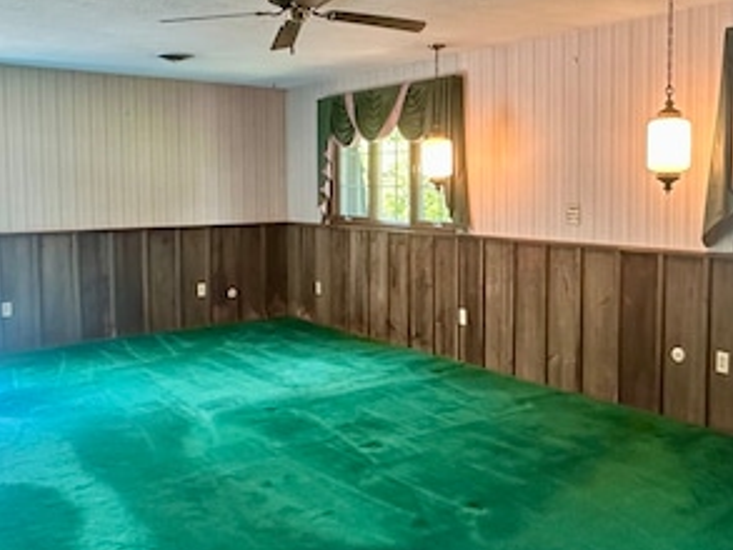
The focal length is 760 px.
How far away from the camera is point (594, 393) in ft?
16.9

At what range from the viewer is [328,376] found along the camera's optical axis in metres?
5.90

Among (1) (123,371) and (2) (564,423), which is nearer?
(2) (564,423)

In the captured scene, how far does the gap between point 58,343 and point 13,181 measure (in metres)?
1.52

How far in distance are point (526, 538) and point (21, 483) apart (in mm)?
2481

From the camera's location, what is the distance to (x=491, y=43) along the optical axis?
18.5ft

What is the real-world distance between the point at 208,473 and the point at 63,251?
4033 millimetres

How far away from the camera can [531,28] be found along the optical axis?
16.5 ft

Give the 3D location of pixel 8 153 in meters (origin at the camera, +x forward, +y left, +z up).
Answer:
(6.94, 3.10, 1.09)

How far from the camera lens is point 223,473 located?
158 inches

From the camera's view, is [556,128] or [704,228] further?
[556,128]

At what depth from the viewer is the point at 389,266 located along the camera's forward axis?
7.06 metres

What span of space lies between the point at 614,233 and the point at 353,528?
2.71 metres

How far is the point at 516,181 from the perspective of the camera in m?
5.66

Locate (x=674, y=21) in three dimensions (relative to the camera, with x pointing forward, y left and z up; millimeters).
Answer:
(4405, -1883, 1552)

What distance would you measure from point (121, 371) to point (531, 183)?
3518 millimetres

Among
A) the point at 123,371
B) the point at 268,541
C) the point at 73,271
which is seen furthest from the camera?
the point at 73,271

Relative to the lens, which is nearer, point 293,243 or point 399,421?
point 399,421

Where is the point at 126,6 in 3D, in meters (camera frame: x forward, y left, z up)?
(4.51, 1.39, 1.58)

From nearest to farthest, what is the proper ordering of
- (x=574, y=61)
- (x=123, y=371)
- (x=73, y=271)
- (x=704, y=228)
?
1. (x=704, y=228)
2. (x=574, y=61)
3. (x=123, y=371)
4. (x=73, y=271)

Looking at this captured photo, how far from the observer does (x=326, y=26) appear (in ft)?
16.5

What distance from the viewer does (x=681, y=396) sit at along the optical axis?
462 centimetres

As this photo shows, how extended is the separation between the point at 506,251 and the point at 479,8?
2.00m
